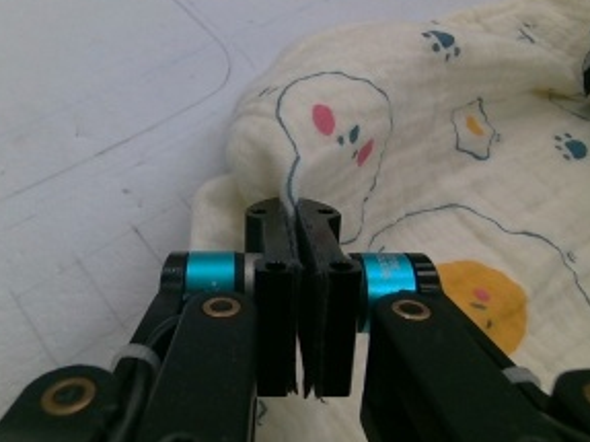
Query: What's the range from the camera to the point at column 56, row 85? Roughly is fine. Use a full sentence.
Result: Looking through the camera, the point at column 56, row 85 is about 6 in away.
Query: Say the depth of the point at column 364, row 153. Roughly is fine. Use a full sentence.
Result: Looking through the camera, the point at column 364, row 153 is about 6 in away.
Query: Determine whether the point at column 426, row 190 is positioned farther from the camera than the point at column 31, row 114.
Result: yes
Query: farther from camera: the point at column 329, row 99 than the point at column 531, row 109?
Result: no
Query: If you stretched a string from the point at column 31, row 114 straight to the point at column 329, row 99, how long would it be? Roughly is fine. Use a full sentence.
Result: A straight line from the point at column 31, row 114 to the point at column 329, row 99 would be 4 in long.
